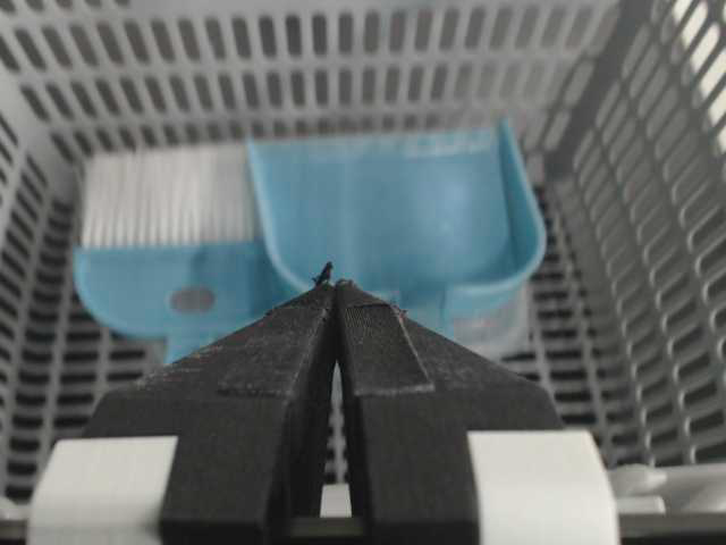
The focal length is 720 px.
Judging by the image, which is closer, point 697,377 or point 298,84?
point 697,377

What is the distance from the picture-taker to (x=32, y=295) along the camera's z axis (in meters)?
0.43

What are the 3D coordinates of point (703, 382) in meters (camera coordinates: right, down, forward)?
(0.170, 0.055, 0.346)

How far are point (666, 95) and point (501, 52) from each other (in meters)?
0.11

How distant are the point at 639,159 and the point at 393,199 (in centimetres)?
14.8

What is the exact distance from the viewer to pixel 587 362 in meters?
0.43

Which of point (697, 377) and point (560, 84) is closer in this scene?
point (697, 377)

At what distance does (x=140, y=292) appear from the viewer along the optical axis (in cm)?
38.7

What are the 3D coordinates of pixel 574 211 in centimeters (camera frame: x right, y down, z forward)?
(15.5, -3.9, 49.8)

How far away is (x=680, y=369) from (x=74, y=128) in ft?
1.30

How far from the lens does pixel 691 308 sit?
36.2 cm

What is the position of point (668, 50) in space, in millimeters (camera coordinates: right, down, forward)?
(179, -122, 402)

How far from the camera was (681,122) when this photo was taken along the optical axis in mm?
387

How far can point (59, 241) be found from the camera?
1.542 feet

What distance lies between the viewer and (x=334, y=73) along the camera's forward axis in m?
0.47

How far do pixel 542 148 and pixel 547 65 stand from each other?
0.08 metres

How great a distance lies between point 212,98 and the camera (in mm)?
475

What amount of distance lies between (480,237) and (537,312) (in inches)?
2.91

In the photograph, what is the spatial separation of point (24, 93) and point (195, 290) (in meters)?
0.18

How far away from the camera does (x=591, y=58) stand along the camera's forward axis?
0.47 meters
